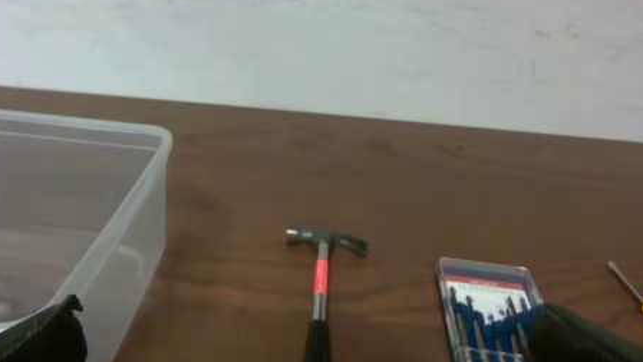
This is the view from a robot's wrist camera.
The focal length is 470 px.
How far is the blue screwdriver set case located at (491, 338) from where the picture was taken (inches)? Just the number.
12.6

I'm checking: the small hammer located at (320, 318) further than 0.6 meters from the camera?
No

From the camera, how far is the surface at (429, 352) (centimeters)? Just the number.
31.0

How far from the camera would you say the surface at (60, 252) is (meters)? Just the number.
0.346

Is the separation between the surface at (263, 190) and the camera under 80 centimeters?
Yes

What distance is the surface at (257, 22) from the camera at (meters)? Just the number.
0.541

